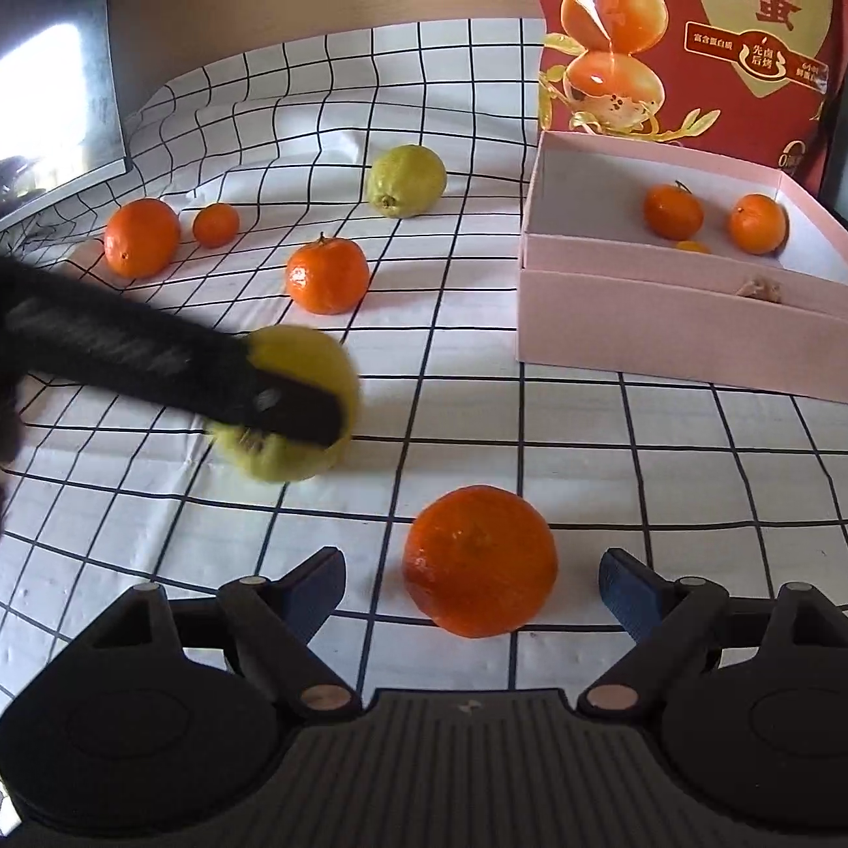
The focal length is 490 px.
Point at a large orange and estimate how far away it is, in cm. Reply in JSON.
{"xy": [480, 560], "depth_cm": 13.0}
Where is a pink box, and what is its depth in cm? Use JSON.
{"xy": [610, 295], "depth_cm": 19.4}
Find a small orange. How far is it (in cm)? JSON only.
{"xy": [327, 272], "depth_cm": 24.6}
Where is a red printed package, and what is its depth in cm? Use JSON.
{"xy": [733, 77], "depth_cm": 24.2}
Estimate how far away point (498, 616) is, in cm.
13.1
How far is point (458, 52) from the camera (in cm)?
34.9
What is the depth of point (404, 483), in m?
0.19
